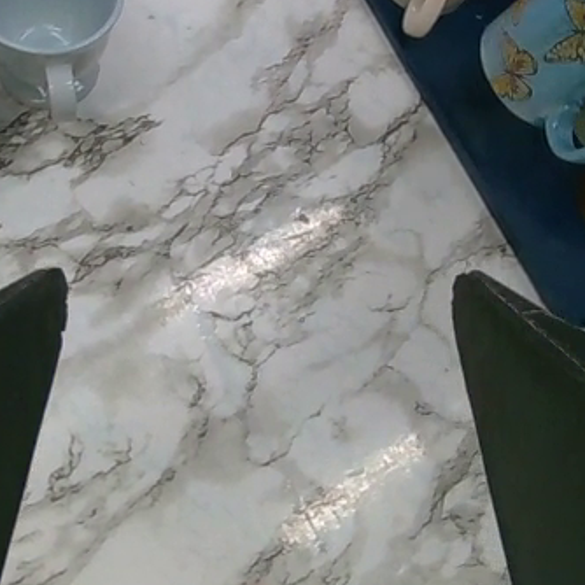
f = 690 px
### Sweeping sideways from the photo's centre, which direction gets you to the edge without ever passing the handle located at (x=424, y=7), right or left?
Left.

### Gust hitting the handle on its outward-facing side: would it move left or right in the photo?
Left.

